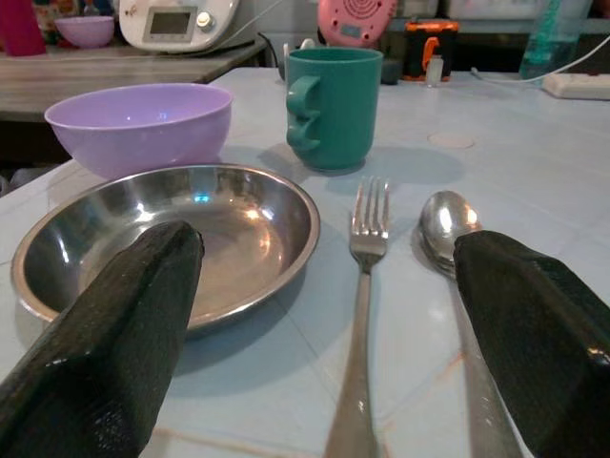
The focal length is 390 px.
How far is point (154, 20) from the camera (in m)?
0.82
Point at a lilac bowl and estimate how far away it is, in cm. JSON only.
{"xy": [115, 116], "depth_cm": 34.3}
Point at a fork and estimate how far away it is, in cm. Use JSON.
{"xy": [353, 439], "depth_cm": 14.0}
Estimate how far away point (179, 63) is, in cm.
77.2
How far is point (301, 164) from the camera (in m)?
0.35
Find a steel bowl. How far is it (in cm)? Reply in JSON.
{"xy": [257, 221], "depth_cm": 25.3}
